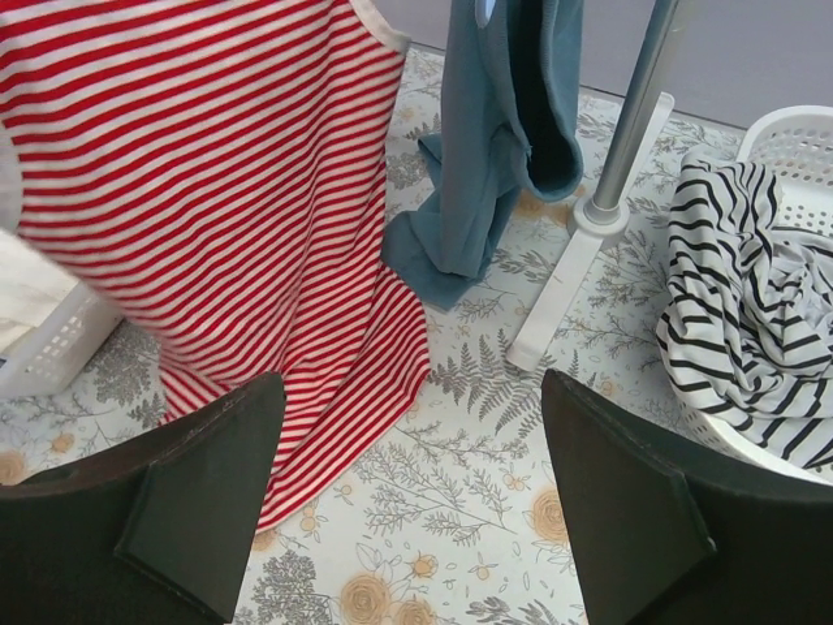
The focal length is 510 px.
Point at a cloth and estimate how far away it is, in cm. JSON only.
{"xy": [510, 74], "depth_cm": 26.4}
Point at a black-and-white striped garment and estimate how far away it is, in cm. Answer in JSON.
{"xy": [778, 363], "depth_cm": 42.5}
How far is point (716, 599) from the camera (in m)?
0.066
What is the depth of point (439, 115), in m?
0.615
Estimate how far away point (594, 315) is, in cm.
49.3
